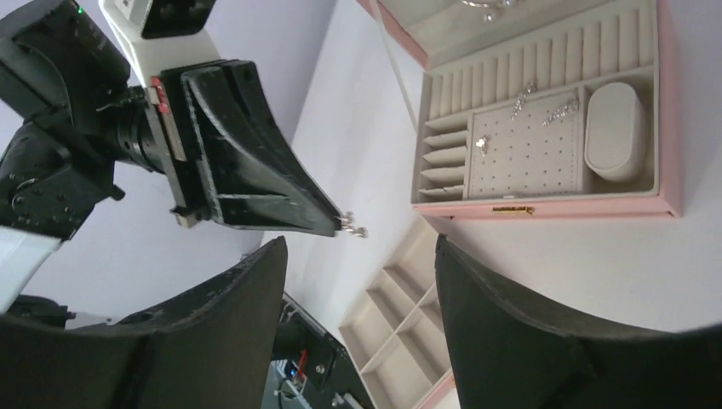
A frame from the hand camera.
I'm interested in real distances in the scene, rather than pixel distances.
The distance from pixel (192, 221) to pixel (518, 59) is 33 cm.
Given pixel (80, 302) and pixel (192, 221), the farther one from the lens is pixel (80, 302).
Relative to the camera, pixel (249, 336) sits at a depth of 10 cm.
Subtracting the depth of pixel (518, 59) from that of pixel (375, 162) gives 23 cm.
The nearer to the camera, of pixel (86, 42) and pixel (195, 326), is pixel (195, 326).
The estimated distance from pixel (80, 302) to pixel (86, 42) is 66 cm.
